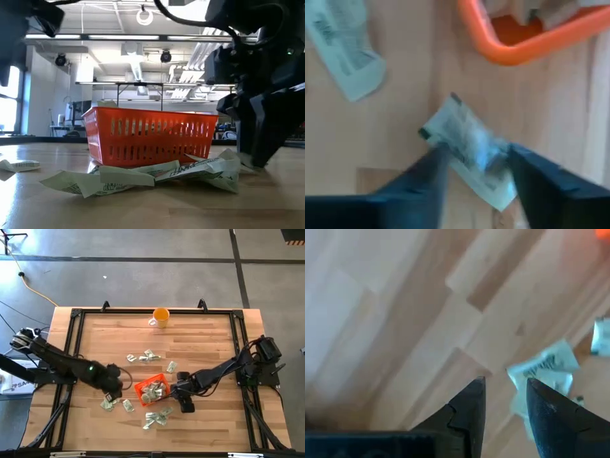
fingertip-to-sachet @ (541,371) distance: 10.4 cm
